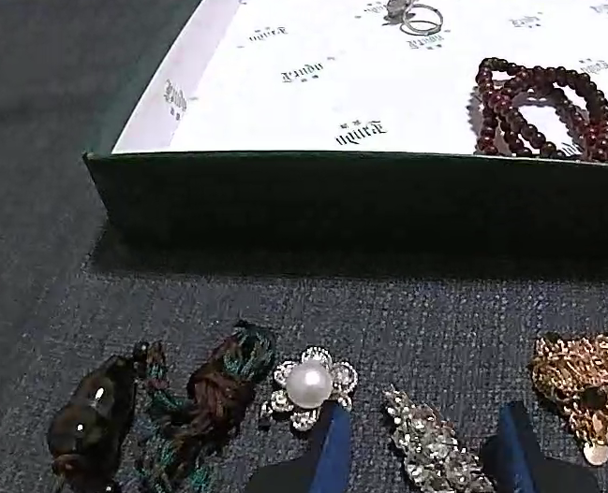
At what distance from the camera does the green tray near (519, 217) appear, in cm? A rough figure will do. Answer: 14 cm
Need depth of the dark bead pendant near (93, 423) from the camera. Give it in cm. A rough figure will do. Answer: 12 cm
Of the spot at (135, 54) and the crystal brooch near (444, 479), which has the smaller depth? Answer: The crystal brooch near (444, 479)
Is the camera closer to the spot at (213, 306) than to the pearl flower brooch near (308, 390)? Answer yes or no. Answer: No
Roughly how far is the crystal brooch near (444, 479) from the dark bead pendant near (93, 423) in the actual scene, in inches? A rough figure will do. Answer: 3 in
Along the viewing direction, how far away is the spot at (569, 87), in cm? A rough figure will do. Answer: 20 cm
